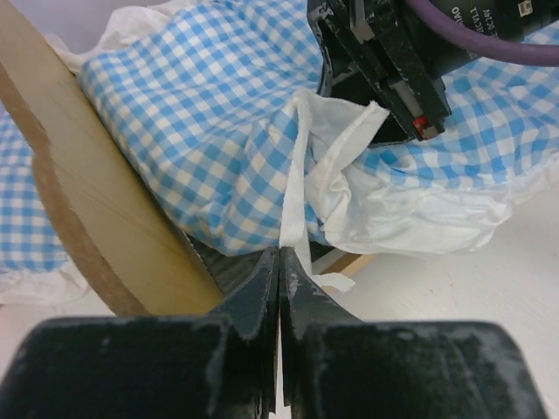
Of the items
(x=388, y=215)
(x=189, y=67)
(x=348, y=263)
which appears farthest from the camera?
(x=189, y=67)

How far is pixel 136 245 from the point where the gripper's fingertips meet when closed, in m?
0.076

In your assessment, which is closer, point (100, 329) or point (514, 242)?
point (100, 329)

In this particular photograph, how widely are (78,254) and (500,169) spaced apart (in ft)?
0.838

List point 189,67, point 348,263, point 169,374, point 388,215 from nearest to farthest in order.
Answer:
point 169,374 < point 388,215 < point 348,263 < point 189,67

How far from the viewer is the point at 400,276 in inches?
13.92

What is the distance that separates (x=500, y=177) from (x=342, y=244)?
12.0 centimetres

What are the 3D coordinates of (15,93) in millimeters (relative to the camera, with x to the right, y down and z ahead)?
(-123, -53, 154)

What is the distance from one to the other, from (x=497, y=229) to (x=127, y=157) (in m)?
0.378

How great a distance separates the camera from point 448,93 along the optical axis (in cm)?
24.8

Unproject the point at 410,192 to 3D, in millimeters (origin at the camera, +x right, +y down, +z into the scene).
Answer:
(82, -10, 220)

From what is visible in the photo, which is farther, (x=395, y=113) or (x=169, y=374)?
(x=395, y=113)

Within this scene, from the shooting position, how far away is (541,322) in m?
0.322

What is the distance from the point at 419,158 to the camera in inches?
8.86

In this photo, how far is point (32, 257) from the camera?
1.193 ft

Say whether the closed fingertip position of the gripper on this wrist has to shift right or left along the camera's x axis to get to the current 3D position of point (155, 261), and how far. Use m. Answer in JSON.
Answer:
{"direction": "left", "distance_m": 0.067}

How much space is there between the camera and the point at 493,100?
0.242m

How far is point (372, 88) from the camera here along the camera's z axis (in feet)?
0.623

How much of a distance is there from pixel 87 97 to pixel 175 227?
0.545 ft

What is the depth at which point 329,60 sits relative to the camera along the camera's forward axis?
17.1cm

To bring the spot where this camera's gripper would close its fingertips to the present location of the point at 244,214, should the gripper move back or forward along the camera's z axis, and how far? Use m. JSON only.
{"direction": "forward", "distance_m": 0.087}

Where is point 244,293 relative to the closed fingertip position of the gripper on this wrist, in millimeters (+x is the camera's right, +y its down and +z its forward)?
(-9, 4, -56)

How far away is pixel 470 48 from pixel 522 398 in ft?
0.470

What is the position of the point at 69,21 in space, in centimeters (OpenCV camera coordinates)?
(-28.3, -24.6, 44.2)

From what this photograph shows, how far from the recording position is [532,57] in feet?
0.398

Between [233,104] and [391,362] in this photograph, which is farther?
[233,104]

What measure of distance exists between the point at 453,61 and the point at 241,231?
6.36 inches
